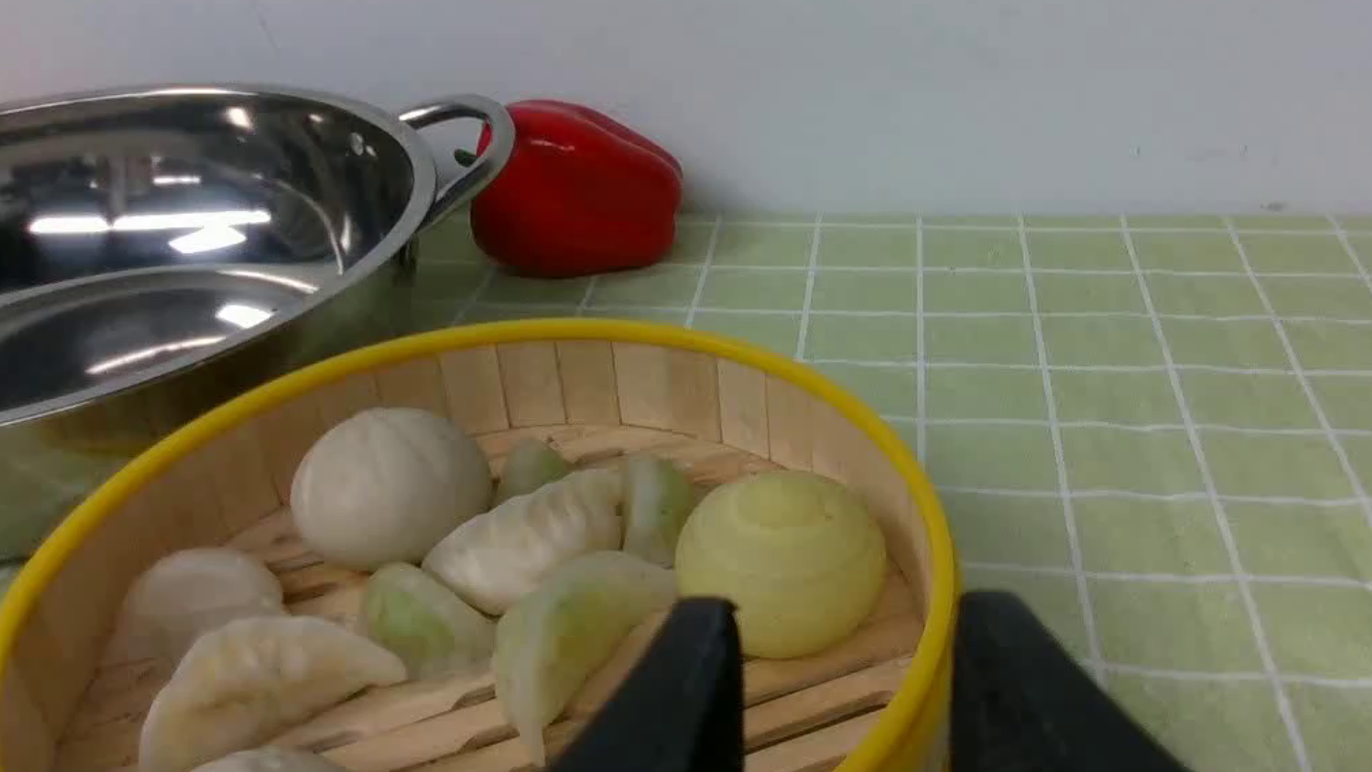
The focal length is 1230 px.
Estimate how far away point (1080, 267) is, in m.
0.55
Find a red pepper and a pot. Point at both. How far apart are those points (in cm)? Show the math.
Red pepper: pixel (579, 203), depth ≈ 52.5 cm
Pot: pixel (161, 230), depth ≈ 54.9 cm
Gap in the image plane ≈ 18.9 cm
Depth gap = 54.9 - 52.5 = 2.4 cm
Straight-line distance = sqrt(gap in the image plane^2 + depth gap^2) = sqrt(18.9^2 + 2.4^2) = 19.1 cm
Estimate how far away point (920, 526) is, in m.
0.31
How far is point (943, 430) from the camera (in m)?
0.45
